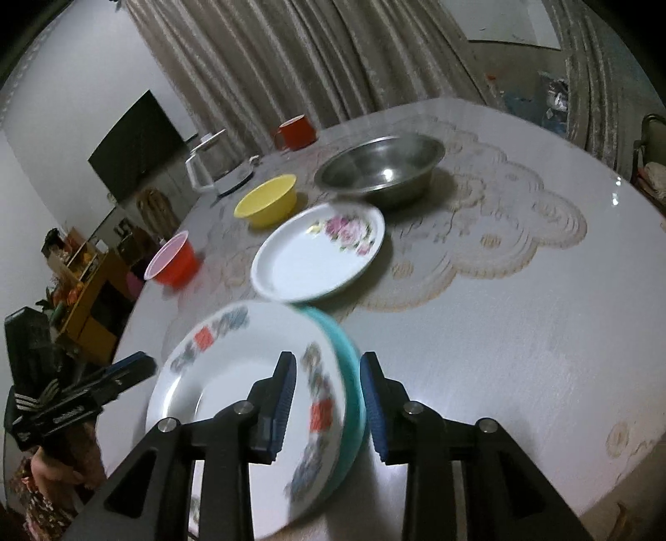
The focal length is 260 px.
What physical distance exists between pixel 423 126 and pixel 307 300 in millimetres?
509

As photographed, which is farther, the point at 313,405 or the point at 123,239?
the point at 123,239

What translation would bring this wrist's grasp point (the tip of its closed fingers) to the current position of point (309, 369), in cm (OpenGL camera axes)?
(-1.3, -1.6, -3.6)

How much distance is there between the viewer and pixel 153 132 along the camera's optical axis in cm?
142.9

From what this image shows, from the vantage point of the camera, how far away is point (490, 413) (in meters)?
0.129

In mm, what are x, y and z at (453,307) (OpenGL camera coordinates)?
(102, -14, -190)

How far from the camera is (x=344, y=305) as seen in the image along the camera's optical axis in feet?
0.776

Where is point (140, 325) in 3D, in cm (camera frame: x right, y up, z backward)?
(-36.1, -6.7, -39.6)

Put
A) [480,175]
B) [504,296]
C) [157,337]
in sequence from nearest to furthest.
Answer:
[504,296]
[480,175]
[157,337]

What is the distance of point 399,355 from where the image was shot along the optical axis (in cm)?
18.5

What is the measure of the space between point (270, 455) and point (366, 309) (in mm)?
172

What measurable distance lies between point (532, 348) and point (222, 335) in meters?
0.263

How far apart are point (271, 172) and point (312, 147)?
137mm

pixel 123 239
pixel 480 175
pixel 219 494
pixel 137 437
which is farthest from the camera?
pixel 123 239

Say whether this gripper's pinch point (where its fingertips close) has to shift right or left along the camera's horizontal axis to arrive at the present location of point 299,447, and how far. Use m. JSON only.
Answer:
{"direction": "left", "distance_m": 0.020}

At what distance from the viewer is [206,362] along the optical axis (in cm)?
22.1

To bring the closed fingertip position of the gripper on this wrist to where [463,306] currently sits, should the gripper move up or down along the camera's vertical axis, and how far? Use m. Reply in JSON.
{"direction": "up", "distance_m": 0.024}

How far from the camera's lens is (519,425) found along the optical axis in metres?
0.114

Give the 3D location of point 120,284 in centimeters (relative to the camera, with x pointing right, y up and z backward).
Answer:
(-235.4, 6.9, -220.0)

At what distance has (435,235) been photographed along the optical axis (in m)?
0.247

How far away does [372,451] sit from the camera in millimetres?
146

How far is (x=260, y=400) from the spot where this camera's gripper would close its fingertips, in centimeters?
5.3

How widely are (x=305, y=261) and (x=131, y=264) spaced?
2.851m

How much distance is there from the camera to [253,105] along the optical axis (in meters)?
1.415

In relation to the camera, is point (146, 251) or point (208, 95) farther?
point (146, 251)

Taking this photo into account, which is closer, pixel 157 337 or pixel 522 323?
pixel 522 323

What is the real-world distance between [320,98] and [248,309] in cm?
181.8
